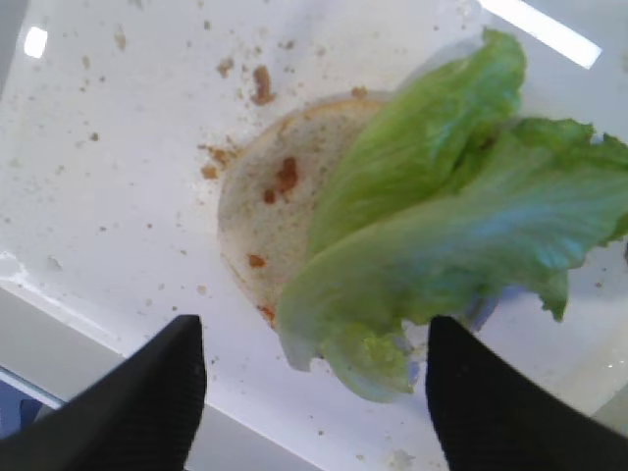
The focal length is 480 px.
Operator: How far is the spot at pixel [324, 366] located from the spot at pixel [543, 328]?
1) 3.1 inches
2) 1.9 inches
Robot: 1
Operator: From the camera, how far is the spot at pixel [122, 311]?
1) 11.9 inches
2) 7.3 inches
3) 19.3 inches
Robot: 2
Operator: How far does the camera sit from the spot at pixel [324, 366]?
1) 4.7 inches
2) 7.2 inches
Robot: 2
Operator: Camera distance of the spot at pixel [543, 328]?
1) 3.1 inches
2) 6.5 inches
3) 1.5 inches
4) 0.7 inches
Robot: 2
